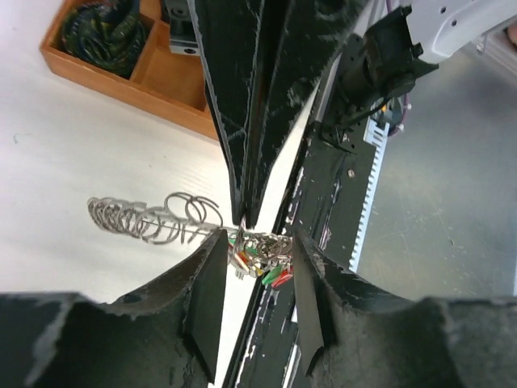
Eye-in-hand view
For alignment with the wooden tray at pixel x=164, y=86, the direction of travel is left.
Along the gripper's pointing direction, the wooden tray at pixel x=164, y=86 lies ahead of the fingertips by 27cm.
